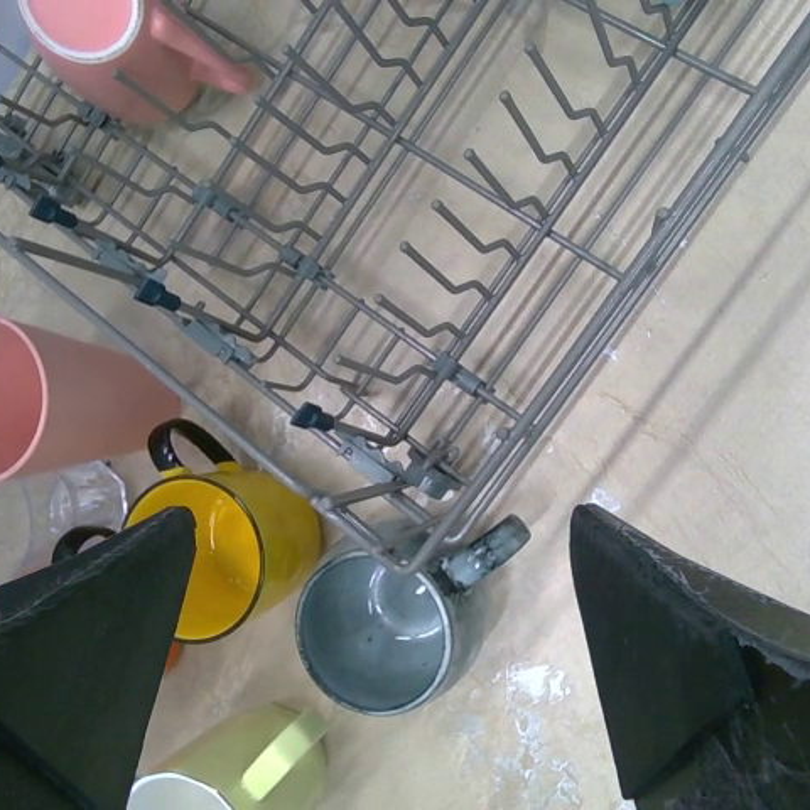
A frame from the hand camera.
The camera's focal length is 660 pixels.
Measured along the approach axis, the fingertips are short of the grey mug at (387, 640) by 8.0 centimeters.
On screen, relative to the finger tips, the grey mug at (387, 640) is lower.
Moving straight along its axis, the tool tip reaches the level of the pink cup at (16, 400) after 18.5 centimeters.
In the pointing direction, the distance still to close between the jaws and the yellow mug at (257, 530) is 9.8 centimeters.
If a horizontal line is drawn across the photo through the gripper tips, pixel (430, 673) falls below it.
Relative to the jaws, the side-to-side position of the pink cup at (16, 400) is 22.9 centimeters to the left.
